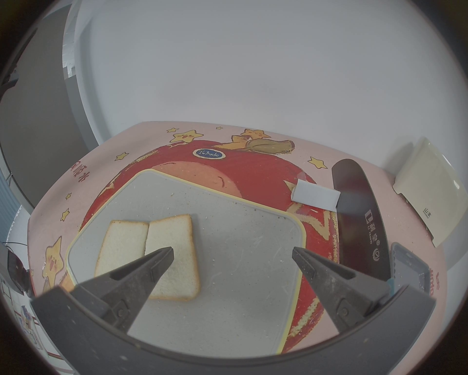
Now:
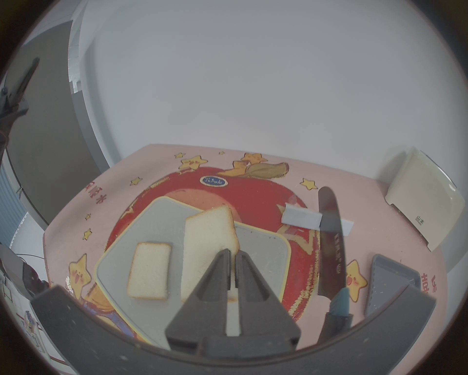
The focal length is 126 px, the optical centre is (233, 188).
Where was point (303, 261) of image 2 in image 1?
[319, 248]
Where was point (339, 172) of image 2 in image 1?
[347, 155]
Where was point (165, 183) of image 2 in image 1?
[153, 157]
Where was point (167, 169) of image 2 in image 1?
[157, 143]
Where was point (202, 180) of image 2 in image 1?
[196, 153]
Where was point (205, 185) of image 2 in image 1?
[199, 157]
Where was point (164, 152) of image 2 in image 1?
[155, 128]
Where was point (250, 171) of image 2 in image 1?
[251, 145]
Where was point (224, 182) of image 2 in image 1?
[222, 155]
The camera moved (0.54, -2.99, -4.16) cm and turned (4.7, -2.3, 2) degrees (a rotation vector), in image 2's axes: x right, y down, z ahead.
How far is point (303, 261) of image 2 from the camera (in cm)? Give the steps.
In image 1: (319, 248)
Lens distortion: too large to triangulate
Depth by eye ≈ 14.4 cm
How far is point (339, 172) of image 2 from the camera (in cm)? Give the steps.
In image 1: (347, 155)
Lens distortion: too large to triangulate
Depth by eye ≈ 30.0 cm
